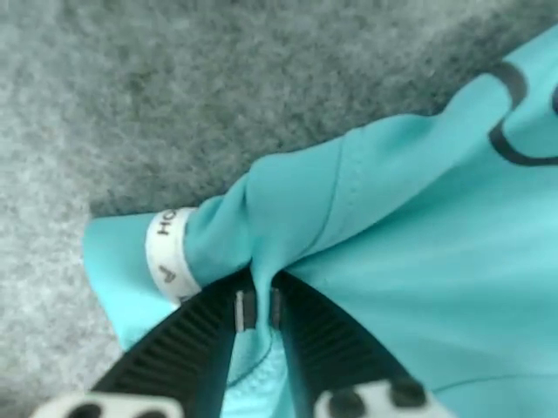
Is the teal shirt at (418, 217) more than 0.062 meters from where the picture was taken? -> yes
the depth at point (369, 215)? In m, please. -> ~0.102 meters
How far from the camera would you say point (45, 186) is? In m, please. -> ~0.096 meters
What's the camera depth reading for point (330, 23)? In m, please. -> ~0.084 meters
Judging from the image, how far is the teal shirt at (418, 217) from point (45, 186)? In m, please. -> ~0.095 meters
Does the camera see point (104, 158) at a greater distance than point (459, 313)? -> no
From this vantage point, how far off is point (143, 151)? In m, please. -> ~0.094 meters
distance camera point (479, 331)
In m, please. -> ~0.125 meters
